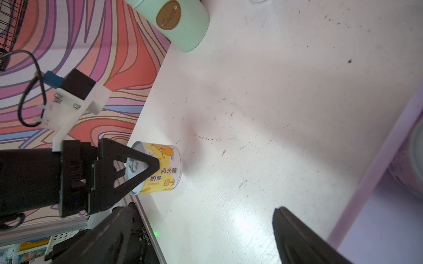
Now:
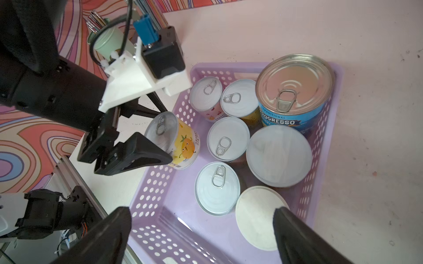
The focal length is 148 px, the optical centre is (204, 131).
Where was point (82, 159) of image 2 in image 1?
moved
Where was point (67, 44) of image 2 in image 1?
[97, 4]
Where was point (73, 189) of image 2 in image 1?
[128, 205]
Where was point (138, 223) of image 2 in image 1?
out of view
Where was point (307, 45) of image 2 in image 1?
out of view
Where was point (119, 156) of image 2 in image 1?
moved
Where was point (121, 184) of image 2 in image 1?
[184, 232]
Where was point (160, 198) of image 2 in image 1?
out of view
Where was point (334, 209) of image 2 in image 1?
out of view
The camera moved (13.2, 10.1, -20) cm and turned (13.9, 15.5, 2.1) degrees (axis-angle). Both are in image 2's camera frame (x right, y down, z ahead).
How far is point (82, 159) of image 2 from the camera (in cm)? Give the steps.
Same point in image 1: it moved, so can't triangulate
Depth by eye ≈ 16.5 cm
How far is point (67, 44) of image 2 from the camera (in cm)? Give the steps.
Same point in image 1: (97, 4)
Lens distortion: small, but non-square pixels can throw off triangulation
Depth by eye ≈ 53.9 cm
